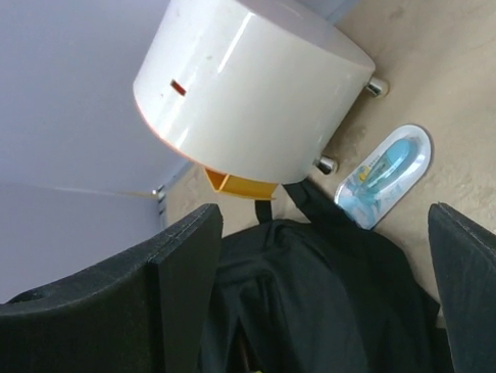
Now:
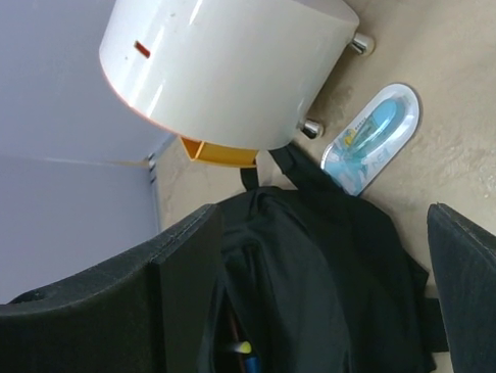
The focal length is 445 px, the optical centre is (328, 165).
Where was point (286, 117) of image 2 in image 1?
[305, 153]
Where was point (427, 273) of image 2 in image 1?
[437, 304]
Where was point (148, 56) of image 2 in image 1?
[183, 94]
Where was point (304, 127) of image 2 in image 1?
[320, 163]
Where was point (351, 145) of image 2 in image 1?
[365, 181]
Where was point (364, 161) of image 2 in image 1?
[377, 197]
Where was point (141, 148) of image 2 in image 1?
[152, 180]
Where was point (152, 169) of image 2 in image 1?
[161, 200]
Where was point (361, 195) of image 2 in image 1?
[374, 229]
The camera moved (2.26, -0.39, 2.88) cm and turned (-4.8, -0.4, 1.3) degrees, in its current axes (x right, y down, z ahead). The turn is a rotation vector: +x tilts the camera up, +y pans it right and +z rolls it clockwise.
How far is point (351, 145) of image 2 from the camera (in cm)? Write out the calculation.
In image 1: (365, 181)
Lens distortion: small
Corrected for the turn = (365, 181) rotated by (4.8, 0.4, -1.3) degrees = (368, 143)
Shift in x = 368 - 351 = 17 px
Pixels from centre = 368 - 328 = 40 px
Depth = (focal length · move right - pixels from centre · move ahead) / shift = (445 · 2.26 - 40 · 2.88) / 17 = (1005.7 - 115.2) / 17 = 890.5 / 17 = 52.4 cm
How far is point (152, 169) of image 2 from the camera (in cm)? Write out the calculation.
In image 1: (161, 200)
Lens distortion: small
Corrected for the turn = (161, 200) rotated by (4.8, 0.4, -1.3) degrees = (166, 166)
Shift in x = 166 - 152 = 14 px
Pixels from centre = 166 - 328 = -162 px
Depth = (focal length · move right - pixels from centre · move ahead) / shift = (445 · 2.26 - (-162) · 2.88) / 14 = (1005.7 - (-466.56)) / 14 = 1472.26 / 14 = 105.2 cm
